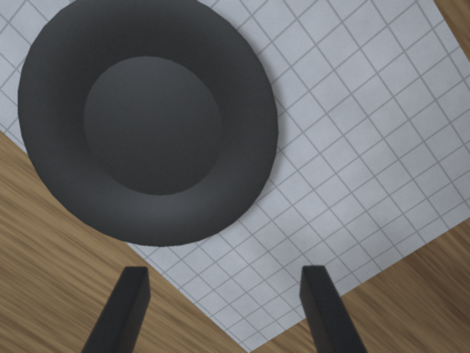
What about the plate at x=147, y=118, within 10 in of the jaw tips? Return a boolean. True
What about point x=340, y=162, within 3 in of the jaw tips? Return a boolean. False
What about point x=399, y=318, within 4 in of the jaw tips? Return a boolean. False
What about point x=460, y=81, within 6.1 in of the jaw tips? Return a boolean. False
